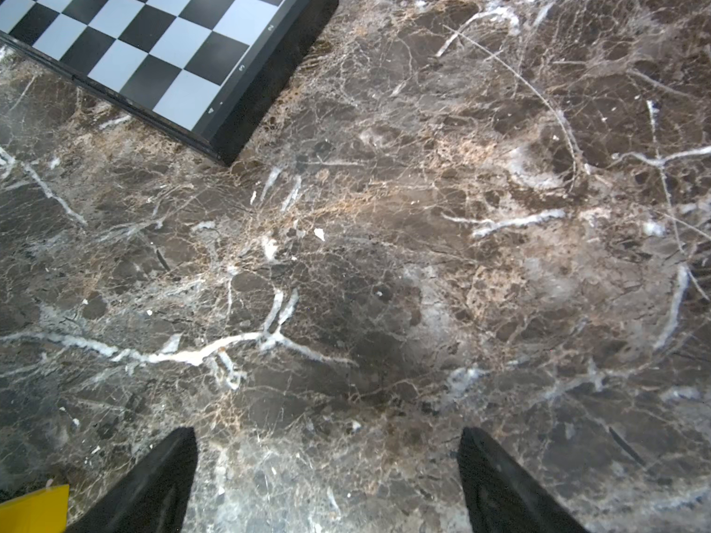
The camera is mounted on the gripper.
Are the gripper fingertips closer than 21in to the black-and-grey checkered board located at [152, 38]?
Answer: yep
